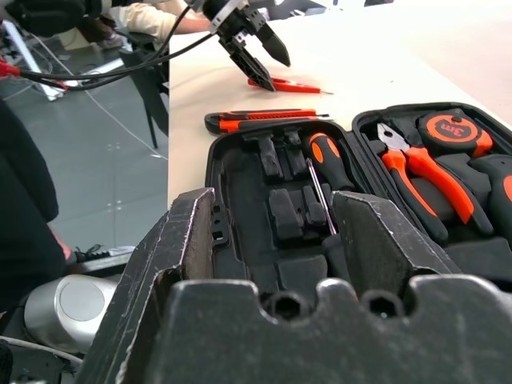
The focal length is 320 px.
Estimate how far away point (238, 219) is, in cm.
27.7
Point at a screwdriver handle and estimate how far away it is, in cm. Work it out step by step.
Pixel: (328, 162)
Edges: (318, 169), (341, 158)
Apparent size = √((341 - 318)² + (169 - 158)²) = 25 px
Real size ≈ 2.4 cm
Distance from the camera = focal length · real size / apparent size = 320 · 2.4 / 25 = 30.7 cm
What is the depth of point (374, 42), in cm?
55.0
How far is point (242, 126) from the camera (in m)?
0.372
